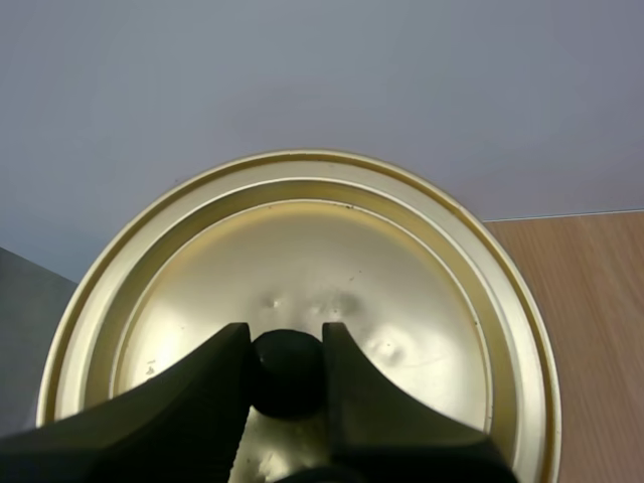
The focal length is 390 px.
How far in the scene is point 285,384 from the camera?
107 mm

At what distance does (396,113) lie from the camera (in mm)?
224

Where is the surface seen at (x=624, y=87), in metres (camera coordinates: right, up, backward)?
(0.155, 0.081, -0.203)

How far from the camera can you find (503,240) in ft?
1.01

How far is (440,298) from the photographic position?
0.14 meters

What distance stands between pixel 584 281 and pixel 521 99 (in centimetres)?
15.0

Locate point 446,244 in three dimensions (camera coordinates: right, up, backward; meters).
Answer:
(0.043, -0.001, -0.143)

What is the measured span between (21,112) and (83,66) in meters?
0.06

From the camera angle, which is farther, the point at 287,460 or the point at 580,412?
the point at 580,412

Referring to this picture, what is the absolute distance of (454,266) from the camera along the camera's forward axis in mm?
142

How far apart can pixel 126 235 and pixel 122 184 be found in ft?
0.56

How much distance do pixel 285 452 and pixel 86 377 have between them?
2.78 inches

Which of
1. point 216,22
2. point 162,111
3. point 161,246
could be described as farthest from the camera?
point 162,111

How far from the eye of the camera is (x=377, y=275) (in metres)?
0.15

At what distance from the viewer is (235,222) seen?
15.9cm

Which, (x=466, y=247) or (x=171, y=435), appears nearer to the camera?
(x=171, y=435)

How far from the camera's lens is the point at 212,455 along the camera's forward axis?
0.09 meters
